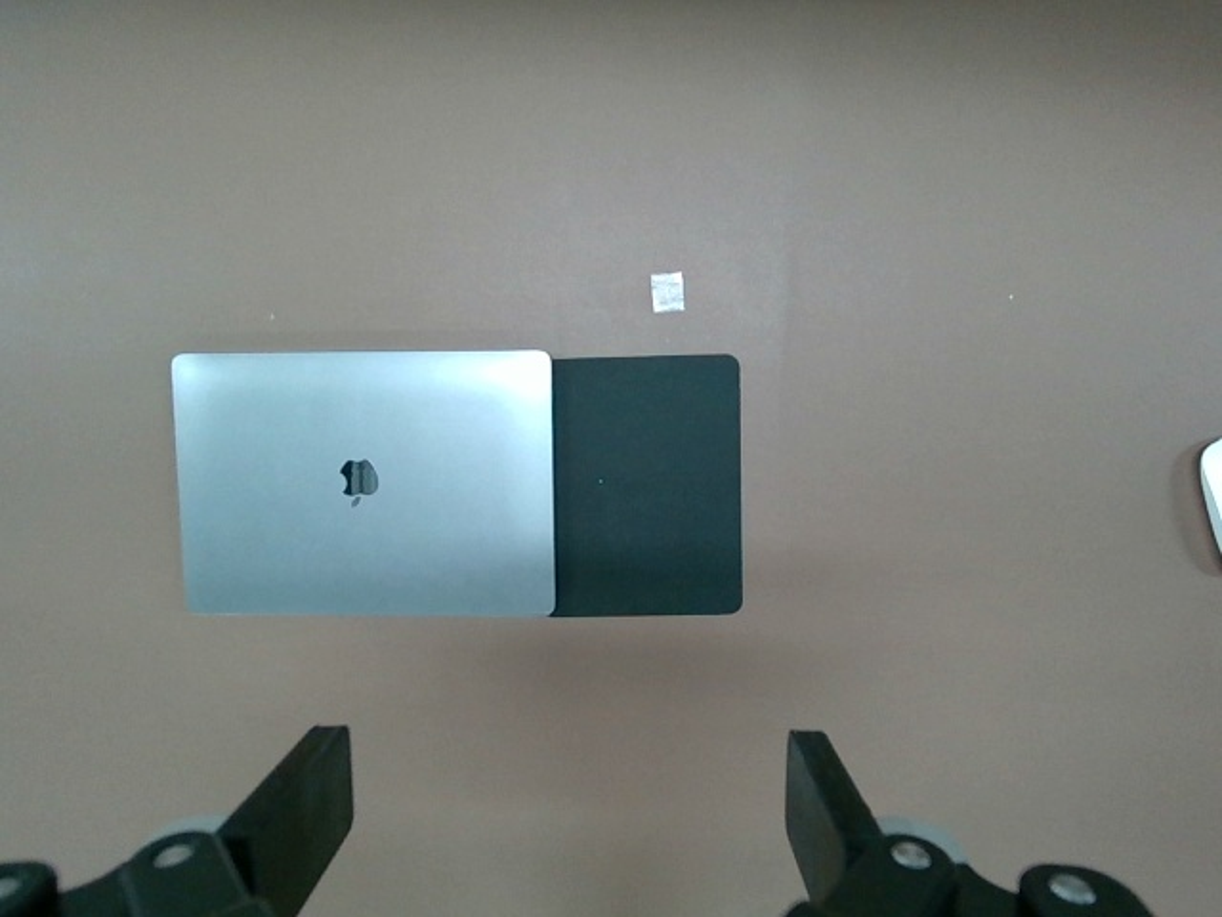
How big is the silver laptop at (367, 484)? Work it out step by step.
Actual span ~ 30.1 cm
Edge pixels: (178, 484), (552, 484)
Apparent span = 552 - 178 = 374 px
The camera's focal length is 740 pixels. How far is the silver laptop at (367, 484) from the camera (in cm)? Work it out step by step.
Distance = focal length * actual span / apparent span = 740 * 30.1 / 374 = 59.6 cm
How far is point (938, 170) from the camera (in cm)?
56.1
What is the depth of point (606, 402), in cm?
58.3
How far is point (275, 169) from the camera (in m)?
0.58
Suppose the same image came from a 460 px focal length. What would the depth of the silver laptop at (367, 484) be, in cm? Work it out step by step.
Distance = focal length * actual span / apparent span = 460 * 30.1 / 374 = 37.0 cm
